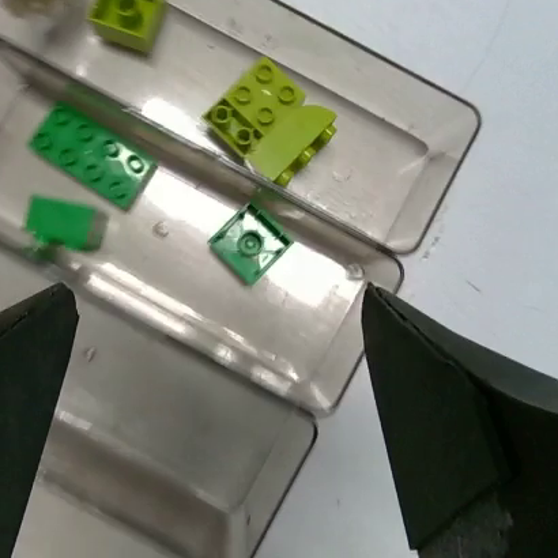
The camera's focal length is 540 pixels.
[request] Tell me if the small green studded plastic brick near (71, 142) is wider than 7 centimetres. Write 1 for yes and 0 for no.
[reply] 0
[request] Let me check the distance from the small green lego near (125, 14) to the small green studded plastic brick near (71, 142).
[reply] It comes to 7.3 centimetres.
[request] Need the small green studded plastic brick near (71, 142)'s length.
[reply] Approximately 6.4 centimetres.
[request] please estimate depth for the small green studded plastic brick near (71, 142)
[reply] The depth is 28.6 centimetres.
